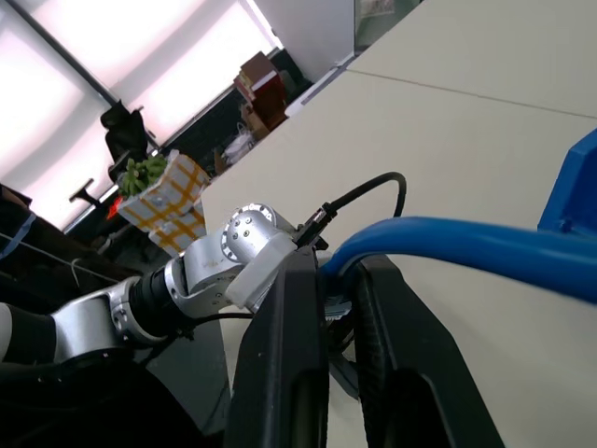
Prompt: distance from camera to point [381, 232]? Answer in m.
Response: 0.063 m

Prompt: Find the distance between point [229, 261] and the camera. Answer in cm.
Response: 29.8 cm

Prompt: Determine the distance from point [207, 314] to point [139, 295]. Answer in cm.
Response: 6.2 cm

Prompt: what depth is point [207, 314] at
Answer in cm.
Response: 33.1 cm

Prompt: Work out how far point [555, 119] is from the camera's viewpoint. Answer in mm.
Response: 326 mm

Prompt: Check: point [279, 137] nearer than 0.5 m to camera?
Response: no

